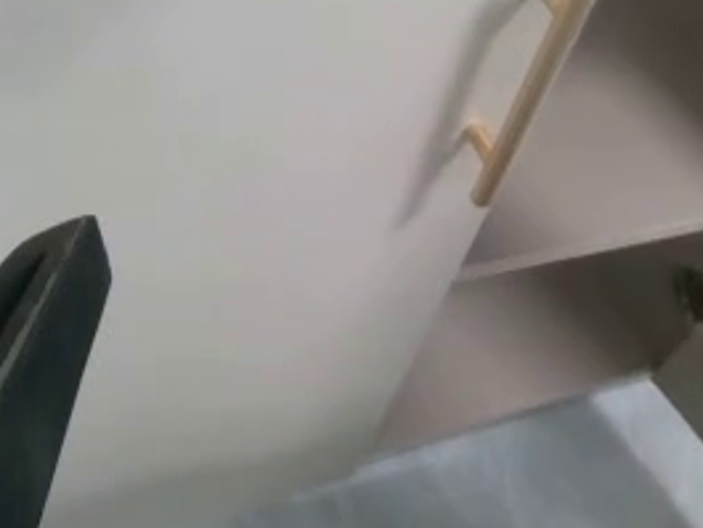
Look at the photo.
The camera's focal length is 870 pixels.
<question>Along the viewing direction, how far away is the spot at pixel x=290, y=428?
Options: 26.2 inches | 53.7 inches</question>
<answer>26.2 inches</answer>
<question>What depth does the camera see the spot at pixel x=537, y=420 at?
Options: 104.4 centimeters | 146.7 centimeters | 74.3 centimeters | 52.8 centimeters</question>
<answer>104.4 centimeters</answer>
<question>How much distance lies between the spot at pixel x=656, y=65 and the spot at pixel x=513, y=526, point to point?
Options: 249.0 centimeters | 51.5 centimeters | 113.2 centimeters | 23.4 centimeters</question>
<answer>51.5 centimeters</answer>
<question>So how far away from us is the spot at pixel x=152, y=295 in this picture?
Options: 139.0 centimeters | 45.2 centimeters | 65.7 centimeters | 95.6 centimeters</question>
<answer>45.2 centimeters</answer>
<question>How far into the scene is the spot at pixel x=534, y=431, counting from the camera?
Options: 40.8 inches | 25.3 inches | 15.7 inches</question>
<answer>40.8 inches</answer>
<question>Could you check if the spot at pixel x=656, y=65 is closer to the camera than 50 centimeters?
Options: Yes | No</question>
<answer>No</answer>
